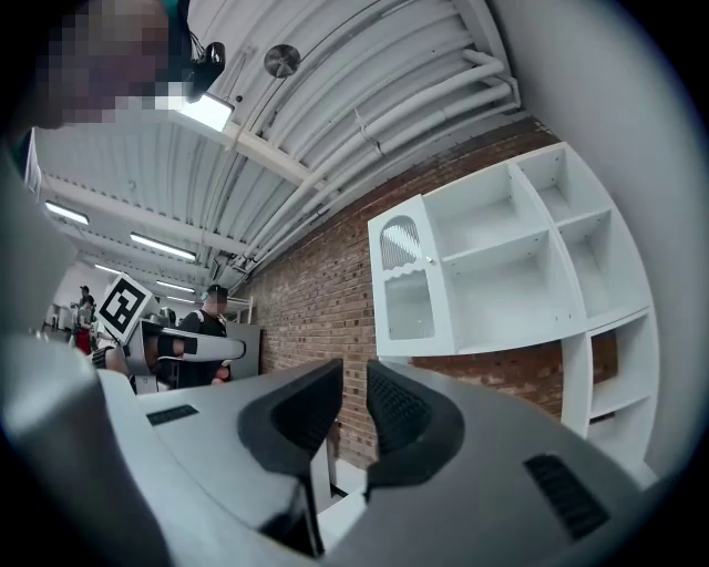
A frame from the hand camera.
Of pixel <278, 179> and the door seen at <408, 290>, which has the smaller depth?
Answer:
Should be the door seen at <408, 290>.
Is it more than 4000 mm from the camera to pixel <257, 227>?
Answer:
No.
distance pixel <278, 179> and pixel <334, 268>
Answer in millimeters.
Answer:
Around 1197 mm.
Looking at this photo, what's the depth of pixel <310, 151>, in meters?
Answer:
Close to 1.302 m.
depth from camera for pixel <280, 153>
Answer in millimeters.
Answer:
1226 mm or so.
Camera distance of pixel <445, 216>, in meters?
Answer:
It's about 0.758 m away.
